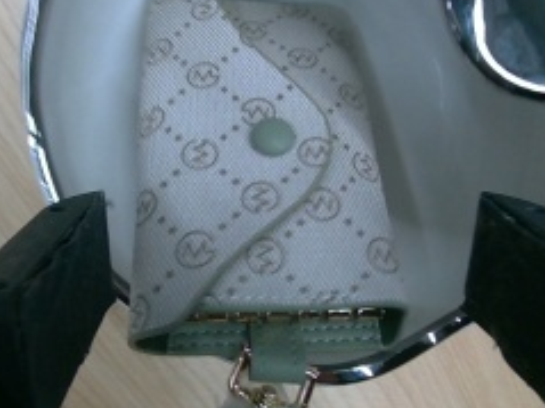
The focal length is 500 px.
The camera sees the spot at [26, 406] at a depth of six centimetres.
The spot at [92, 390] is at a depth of nineteen centimetres.
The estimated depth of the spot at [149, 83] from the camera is thirteen centimetres.
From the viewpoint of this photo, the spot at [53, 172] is eleven centimetres away.
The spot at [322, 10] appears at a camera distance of sixteen centimetres.
